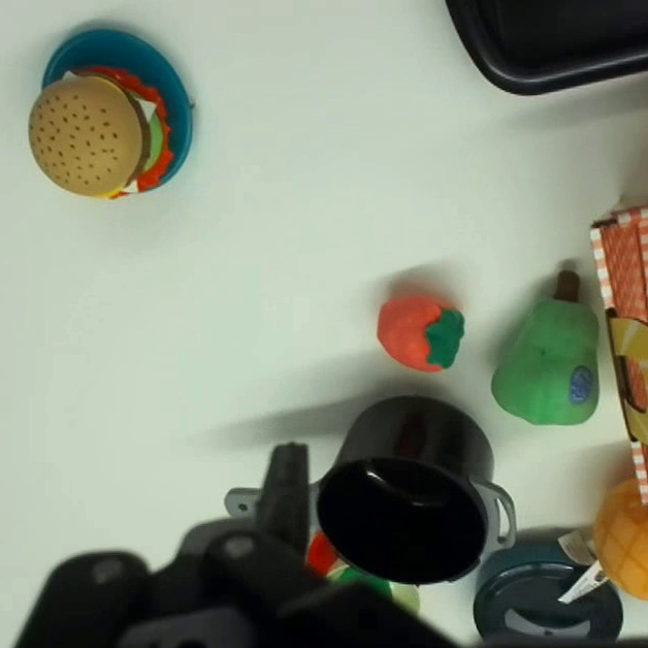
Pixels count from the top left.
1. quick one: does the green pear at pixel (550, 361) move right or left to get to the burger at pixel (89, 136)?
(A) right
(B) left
B
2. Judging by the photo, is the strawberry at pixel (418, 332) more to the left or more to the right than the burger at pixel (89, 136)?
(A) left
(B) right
B
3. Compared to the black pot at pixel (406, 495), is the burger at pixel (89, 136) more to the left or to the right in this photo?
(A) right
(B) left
B
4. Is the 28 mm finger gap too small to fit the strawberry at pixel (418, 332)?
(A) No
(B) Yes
B
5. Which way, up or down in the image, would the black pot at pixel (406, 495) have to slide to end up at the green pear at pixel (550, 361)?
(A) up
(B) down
A
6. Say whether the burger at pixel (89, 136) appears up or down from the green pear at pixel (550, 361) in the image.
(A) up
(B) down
A
